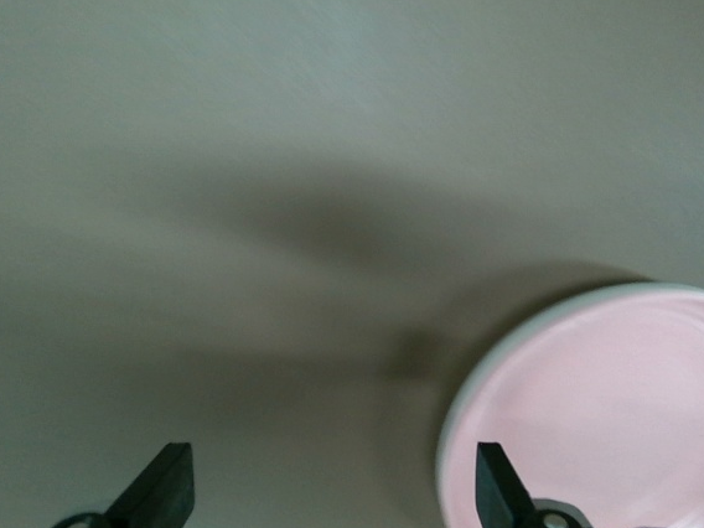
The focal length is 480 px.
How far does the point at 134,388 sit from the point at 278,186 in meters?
0.135

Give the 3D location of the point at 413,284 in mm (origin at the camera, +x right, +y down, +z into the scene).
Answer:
(32, 11, 250)

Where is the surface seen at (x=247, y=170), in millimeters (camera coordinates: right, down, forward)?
(-50, -44, 230)

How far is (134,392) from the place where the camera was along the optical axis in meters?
0.260

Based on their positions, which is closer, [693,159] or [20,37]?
[20,37]

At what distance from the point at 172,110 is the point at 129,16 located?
0.136 feet

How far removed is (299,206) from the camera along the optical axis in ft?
0.774

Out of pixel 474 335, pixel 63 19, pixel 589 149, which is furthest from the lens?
pixel 474 335

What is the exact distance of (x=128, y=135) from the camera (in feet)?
0.734

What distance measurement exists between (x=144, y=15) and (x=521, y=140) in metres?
0.180

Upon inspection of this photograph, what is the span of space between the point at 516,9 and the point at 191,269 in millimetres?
196

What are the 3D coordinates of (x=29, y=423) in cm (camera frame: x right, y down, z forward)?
(-17.5, 8.6, 26.2)

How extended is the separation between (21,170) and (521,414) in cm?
27.7

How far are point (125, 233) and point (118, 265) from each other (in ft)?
0.056

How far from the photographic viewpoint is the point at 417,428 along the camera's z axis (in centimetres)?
27.4

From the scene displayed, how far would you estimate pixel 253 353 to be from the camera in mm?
257

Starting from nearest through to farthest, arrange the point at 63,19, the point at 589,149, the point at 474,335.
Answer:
the point at 63,19 → the point at 589,149 → the point at 474,335

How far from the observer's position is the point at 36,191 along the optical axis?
22.9 cm

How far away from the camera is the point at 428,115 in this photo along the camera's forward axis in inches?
8.93

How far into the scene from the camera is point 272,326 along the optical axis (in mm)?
253

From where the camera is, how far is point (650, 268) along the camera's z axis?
25.3 cm

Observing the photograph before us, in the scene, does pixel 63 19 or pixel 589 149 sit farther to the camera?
pixel 589 149

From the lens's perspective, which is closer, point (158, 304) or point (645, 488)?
point (158, 304)
